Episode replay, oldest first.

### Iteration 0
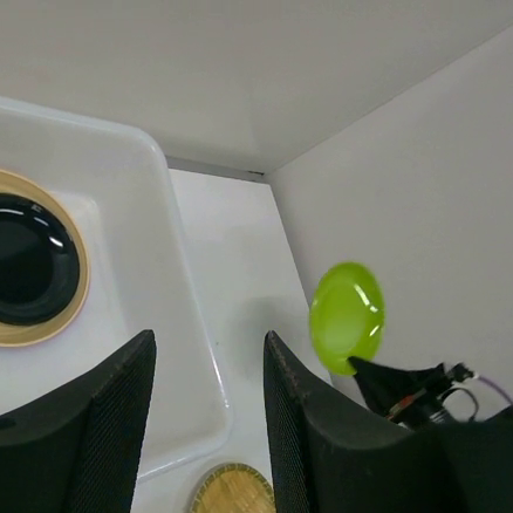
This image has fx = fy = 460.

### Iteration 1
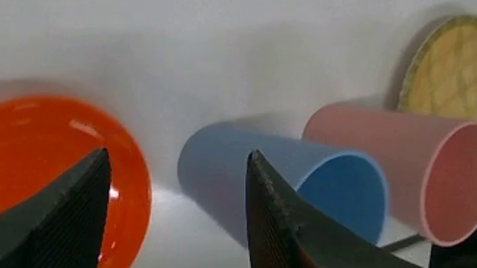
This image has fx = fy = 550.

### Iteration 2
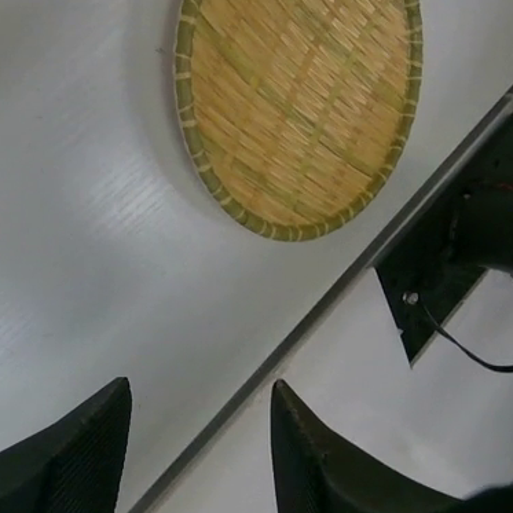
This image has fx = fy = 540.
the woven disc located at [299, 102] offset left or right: Right 50 millimeters
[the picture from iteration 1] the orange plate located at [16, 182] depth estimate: 329 millimeters
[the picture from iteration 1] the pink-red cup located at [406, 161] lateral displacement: Right 143 millimeters
